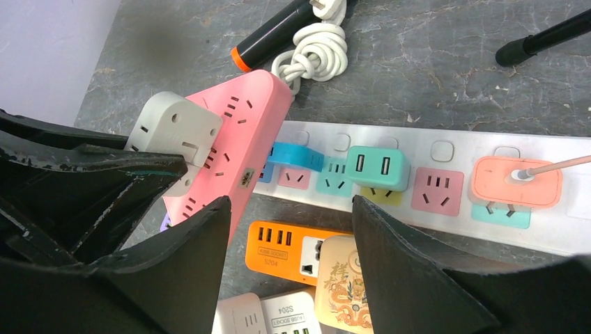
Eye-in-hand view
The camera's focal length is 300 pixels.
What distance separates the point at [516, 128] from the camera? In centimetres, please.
Estimated at 23.8cm.
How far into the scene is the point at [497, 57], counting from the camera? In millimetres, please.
It's about 245mm away.
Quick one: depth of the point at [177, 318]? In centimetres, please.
That's 8.1cm.
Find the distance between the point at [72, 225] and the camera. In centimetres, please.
Somewhere near 14.2cm.
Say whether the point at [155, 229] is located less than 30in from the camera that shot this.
yes
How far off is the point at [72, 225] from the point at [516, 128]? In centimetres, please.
30.5cm
